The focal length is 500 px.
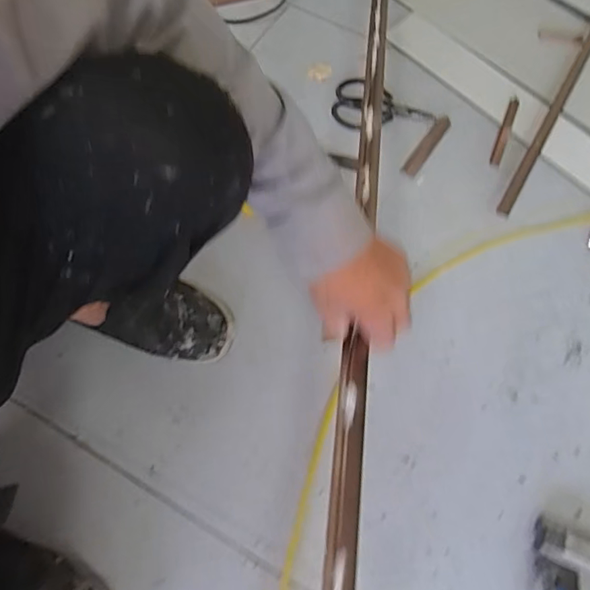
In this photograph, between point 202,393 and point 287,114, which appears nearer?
point 287,114

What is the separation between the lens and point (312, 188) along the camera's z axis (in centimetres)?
37.9

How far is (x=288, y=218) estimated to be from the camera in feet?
1.271

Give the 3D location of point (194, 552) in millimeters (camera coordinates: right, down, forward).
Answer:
(-109, 277, 584)

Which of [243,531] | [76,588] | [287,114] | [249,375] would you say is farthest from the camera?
[249,375]

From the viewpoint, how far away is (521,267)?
68.9 cm

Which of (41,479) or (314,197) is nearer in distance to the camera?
(314,197)

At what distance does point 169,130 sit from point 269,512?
0.478m

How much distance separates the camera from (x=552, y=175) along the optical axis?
0.733 meters

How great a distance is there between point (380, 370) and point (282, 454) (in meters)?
0.163

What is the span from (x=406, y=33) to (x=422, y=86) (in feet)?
0.403

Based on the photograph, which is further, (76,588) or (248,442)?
(248,442)

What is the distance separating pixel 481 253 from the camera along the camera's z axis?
27.23 inches

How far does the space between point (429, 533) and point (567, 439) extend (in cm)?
20.4

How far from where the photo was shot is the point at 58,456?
608 millimetres

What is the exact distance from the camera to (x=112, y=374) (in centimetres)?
64.4

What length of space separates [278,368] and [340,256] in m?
0.294

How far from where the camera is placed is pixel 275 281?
0.683 m

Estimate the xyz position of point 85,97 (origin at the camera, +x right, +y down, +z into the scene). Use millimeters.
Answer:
(-110, -105, 255)

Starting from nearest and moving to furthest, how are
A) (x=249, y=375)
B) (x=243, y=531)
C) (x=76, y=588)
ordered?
(x=76, y=588) < (x=243, y=531) < (x=249, y=375)

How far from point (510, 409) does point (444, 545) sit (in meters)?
0.176

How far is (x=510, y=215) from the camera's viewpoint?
71.1 cm

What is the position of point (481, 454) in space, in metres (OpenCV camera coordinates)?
(0.228, 0.188, 0.620)
